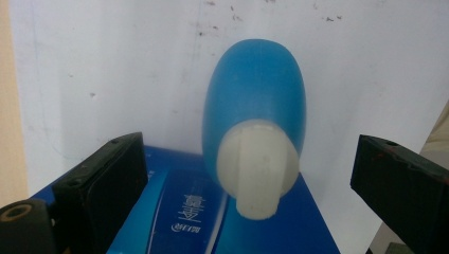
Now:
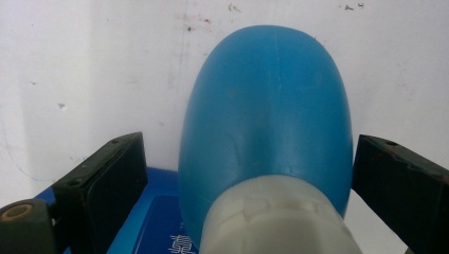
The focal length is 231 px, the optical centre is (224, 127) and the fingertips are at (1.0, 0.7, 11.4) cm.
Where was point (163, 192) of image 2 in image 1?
[177, 166]
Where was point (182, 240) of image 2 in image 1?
[193, 198]
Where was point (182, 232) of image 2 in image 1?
[193, 192]
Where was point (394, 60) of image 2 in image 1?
[367, 62]
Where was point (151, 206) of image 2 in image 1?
[168, 177]
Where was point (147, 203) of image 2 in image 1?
[164, 174]
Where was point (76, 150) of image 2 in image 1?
[103, 133]
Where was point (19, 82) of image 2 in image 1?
[59, 74]
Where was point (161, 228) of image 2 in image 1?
[176, 191]
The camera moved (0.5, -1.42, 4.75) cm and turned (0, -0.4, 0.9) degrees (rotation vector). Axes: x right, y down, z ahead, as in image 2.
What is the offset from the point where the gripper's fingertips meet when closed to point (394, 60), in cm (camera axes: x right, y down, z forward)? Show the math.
In image 1: (367, 62)
Lens distortion: small
Without the rotation = (367, 62) rotated by (0, 0.4, -0.9) degrees = (368, 59)
Disparity in x = 368 - 394 = -26 px
Pixels from centre = 368 - 224 = 144 px
Depth = (focal length · move right - pixels from centre · move ahead) / disparity = (231 · 0.5 - 144 · 4.75) / (-26) = (115.5 - 684) / (-26) = -568.5 / (-26) = 21.9 cm
Right of the camera ≈ 16.3 cm
Down from the camera ≈ -6.4 cm
From the fingertips = (right, down, depth) - fingertips = (16.3, -6.4, 21.9) - (1.0, 0.7, 11.4) = (15.3, -7.1, 10.5) cm
Would the fingertips close on that exact spot? no
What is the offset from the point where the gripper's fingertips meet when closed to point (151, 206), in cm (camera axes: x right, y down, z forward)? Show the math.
In image 1: (168, 177)
Lens distortion: small
Without the rotation = (168, 177) rotated by (0, 0.4, -0.9) degrees = (170, 178)
Disparity in y = 178 - 206 = -28 px
Pixels from centre = 178 - 127 = 51 px
Depth = (focal length · move down - pixels from centre · move ahead) / disparity = (231 · (-1.42) - 51 · 4.75) / (-28) = (-328.02 - 242.25) / (-28) = -570.27 / (-28) = 20.4 cm
Right of the camera = (x - centre x) · depth / focal length = (151 - 224) · 20.4 / 231 = -6.4 cm
Down from the camera = (y - centre y) · depth / focal length = (206 - 127) · 20.4 / 231 = 7.0 cm
From the fingertips = (right, down, depth) - fingertips = (-6.4, 7.0, 20.4) - (1.0, 0.7, 11.4) = (-7.4, 6.3, 9.0) cm
Would the fingertips close on that exact spot? no
